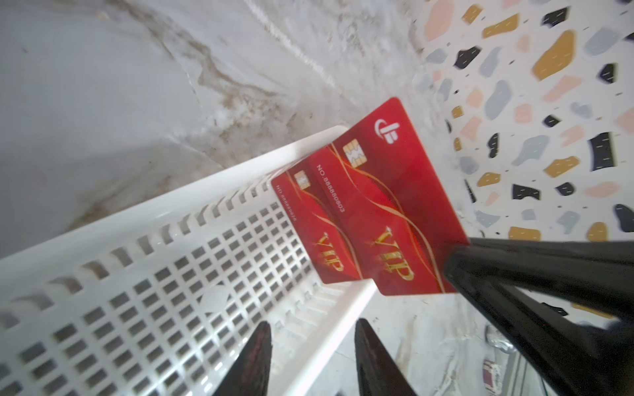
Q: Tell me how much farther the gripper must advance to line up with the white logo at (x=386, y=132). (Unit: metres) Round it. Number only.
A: 0.04
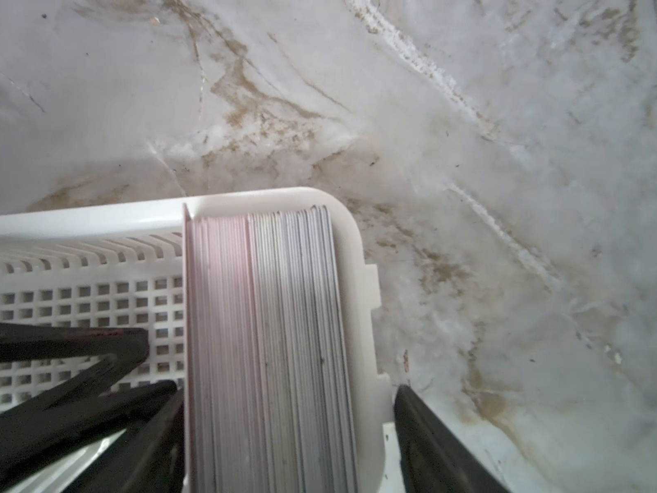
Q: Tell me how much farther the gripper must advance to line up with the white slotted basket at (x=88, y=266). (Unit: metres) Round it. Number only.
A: 0.05
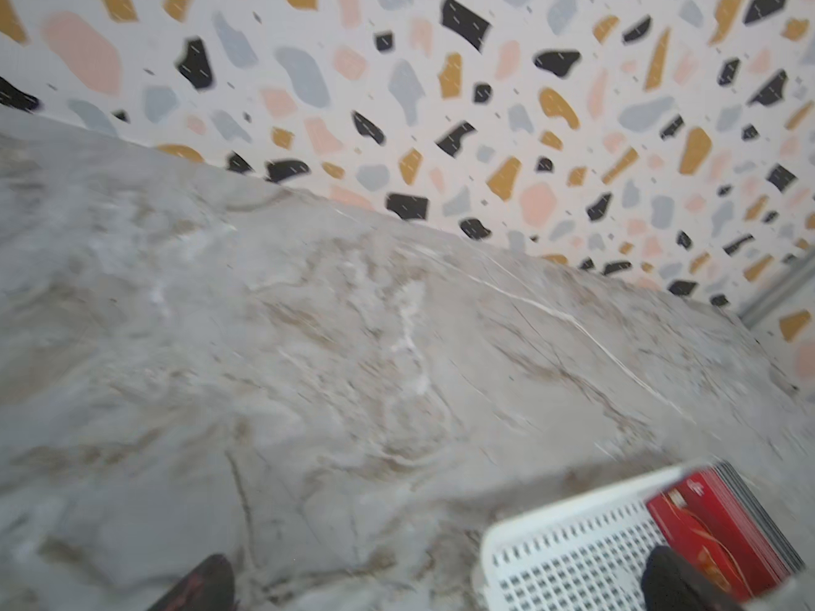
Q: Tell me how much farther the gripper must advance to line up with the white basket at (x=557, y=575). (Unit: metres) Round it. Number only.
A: 0.13
